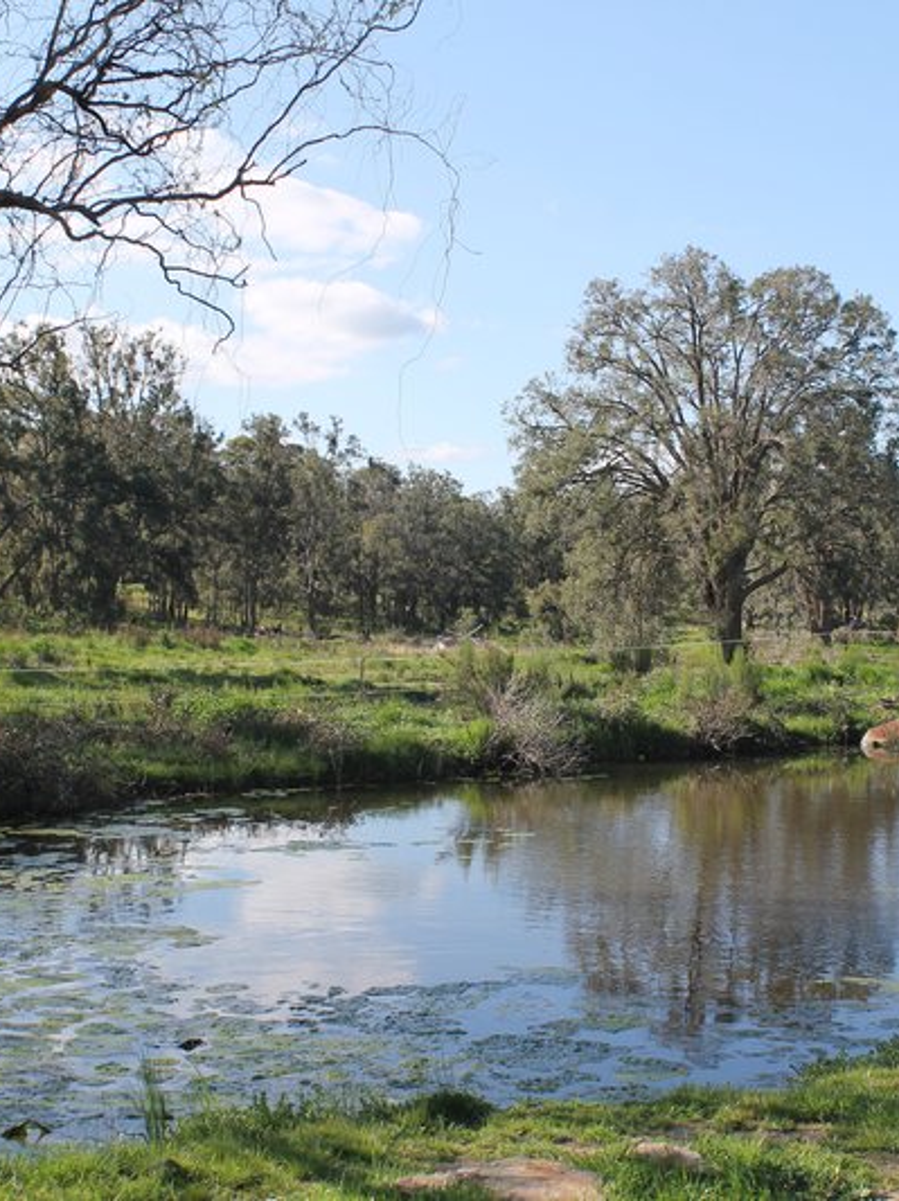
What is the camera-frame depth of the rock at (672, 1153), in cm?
557.4
